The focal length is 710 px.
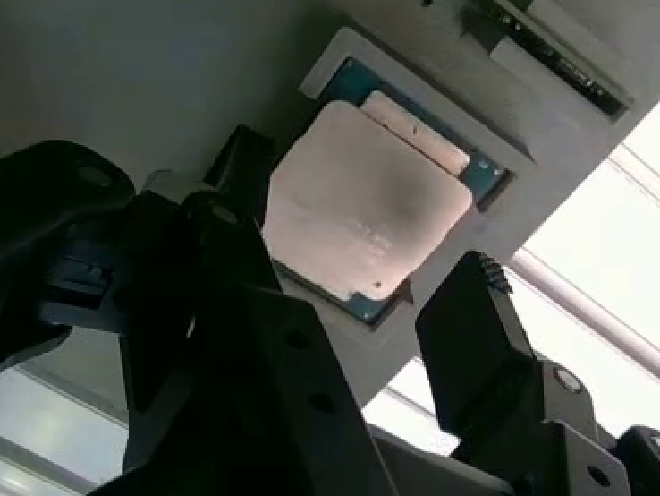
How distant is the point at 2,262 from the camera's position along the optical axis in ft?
0.280

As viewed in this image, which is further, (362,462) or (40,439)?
(40,439)

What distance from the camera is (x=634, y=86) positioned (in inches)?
5.72

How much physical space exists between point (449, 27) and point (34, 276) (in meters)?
0.108

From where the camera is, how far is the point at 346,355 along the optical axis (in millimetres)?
205

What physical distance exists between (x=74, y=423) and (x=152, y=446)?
0.476ft

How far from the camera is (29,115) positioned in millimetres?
171

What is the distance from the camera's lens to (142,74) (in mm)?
167

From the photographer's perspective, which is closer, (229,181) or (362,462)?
(362,462)

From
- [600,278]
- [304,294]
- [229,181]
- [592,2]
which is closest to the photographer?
[229,181]

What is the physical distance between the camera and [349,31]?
15.1cm

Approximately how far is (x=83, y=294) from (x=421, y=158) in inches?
3.37

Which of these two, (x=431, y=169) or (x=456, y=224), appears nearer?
(x=431, y=169)

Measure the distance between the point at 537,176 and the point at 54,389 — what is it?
15.9 centimetres

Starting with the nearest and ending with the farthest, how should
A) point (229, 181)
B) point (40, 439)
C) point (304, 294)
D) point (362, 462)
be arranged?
point (362, 462), point (229, 181), point (304, 294), point (40, 439)

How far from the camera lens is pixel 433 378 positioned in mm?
143

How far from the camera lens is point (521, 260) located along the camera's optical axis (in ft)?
0.652

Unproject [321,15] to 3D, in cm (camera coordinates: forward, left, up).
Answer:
(16.1, 0.2, 5.2)

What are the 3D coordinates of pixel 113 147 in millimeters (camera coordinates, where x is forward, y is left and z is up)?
(176, 54, 25)

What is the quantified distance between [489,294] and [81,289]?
78 millimetres

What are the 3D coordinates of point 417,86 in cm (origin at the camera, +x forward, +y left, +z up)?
(15.7, -1.9, 3.5)

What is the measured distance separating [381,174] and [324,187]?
0.53 inches

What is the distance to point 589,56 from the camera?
5.59 inches
